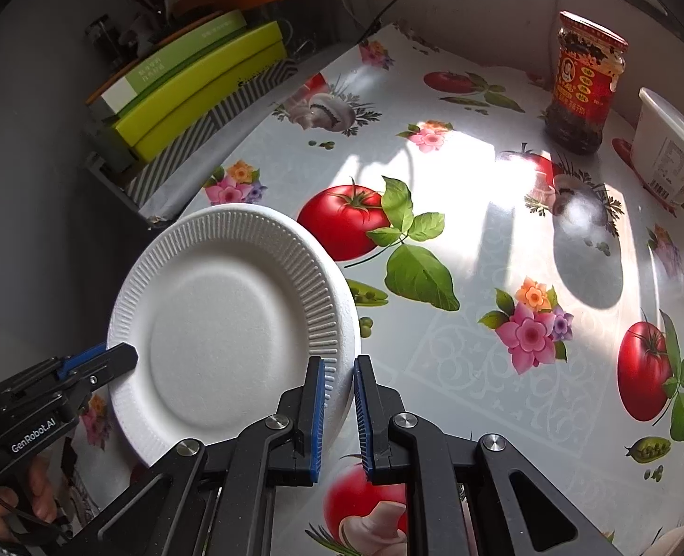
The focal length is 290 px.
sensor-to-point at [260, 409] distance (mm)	128
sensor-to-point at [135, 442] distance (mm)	117
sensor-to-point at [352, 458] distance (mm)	129
